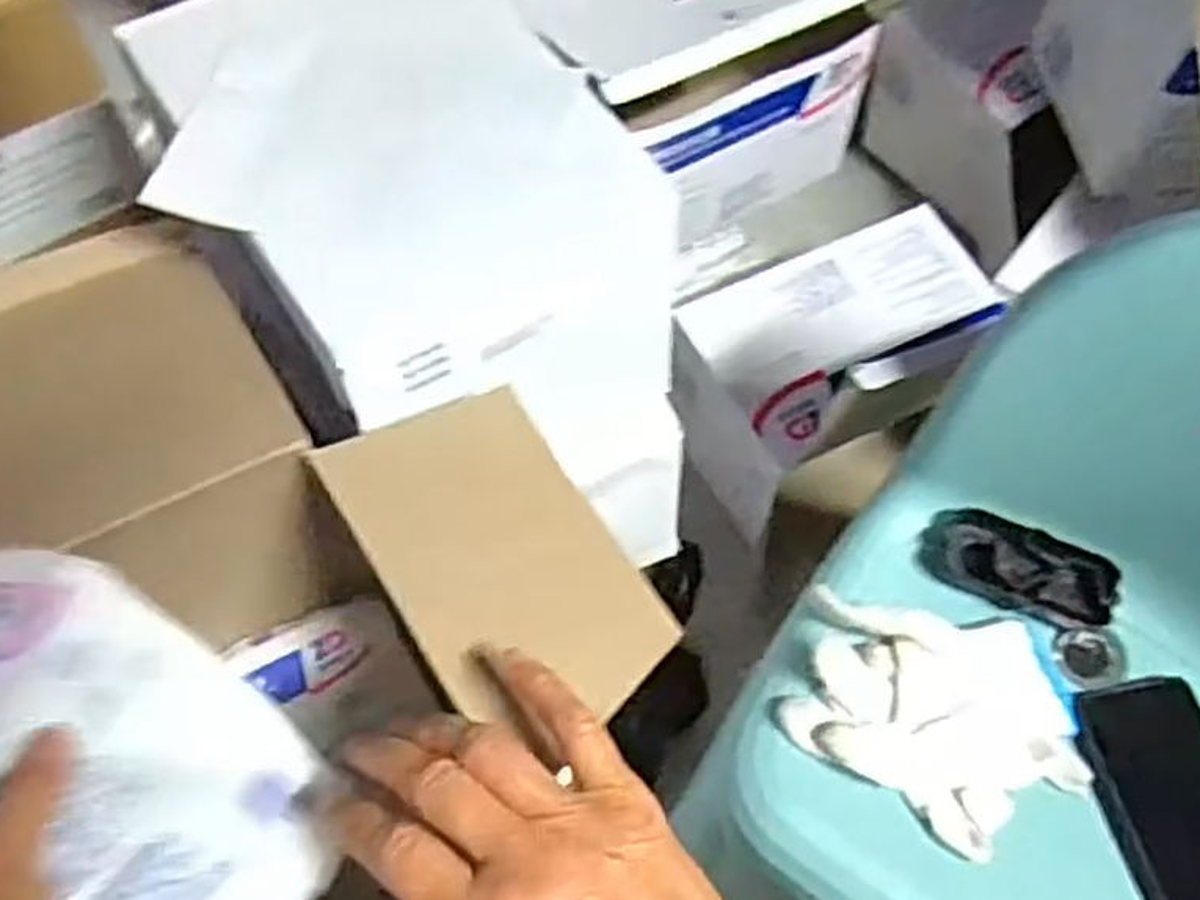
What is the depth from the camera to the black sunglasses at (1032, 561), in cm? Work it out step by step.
Edge pixels: (921, 534), (1119, 603)
Actual size across the view ≈ 13.3 cm
Apparent size = √((1119 - 921)² + (603 - 534)²) = 210 px
Focal length ≈ 1110 px
Distance from the camera = focal length · actual size / apparent size = 1110 · 13.3 / 210 = 70.3 cm
